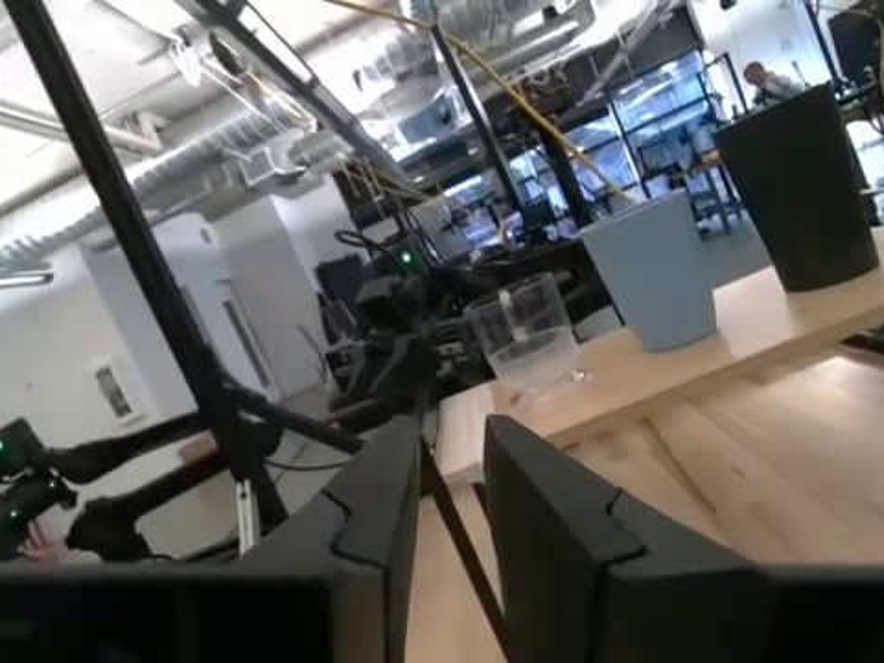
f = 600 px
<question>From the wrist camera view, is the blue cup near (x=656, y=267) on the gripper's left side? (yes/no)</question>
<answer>no</answer>
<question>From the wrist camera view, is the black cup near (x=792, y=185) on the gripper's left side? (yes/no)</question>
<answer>no</answer>
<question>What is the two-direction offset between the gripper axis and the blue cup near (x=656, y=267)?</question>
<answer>right: 17 cm, then down: 5 cm</answer>
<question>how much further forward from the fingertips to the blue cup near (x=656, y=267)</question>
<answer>roughly 31 cm</answer>
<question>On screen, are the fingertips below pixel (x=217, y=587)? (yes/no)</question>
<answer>no</answer>
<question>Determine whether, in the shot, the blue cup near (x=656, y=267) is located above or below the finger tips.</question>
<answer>above</answer>
